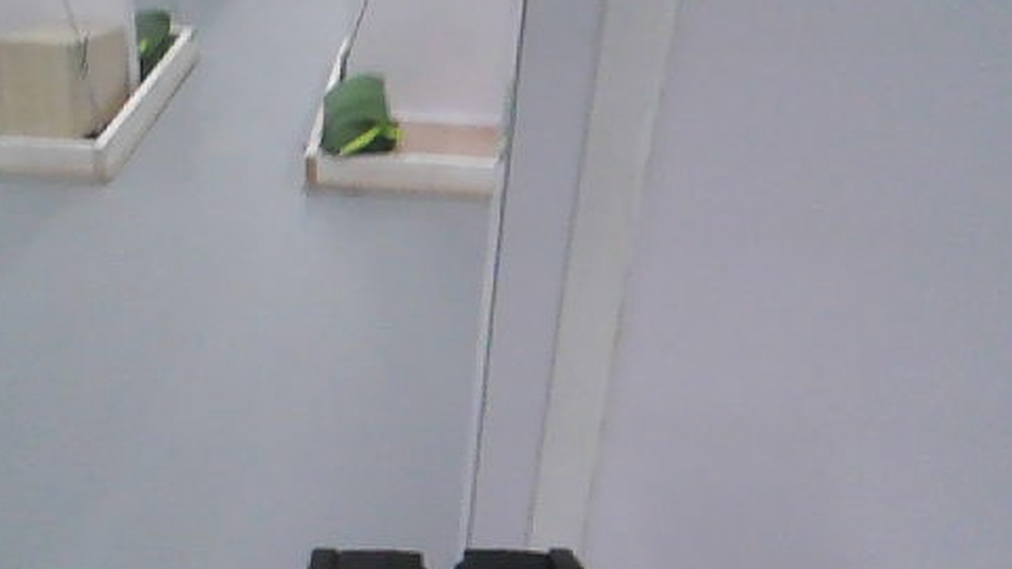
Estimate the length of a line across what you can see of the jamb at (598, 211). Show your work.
Actual size ≈ 2.8 cm
Edge pixels: (577, 208), (635, 217)
Apparent size = √((635 − 577)² + (217 − 208)²) = 59 px
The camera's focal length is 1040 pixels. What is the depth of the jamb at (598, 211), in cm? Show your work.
Depth = focal length × actual size / apparent size = 1040 × 2.8 / 59 = 49.4 cm
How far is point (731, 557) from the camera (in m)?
0.582
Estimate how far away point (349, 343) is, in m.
2.120
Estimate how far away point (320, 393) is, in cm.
195.7
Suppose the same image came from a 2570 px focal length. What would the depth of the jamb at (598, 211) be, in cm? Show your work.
Depth = focal length × actual size / apparent size = 2570 × 2.8 / 59 = 122.0 cm
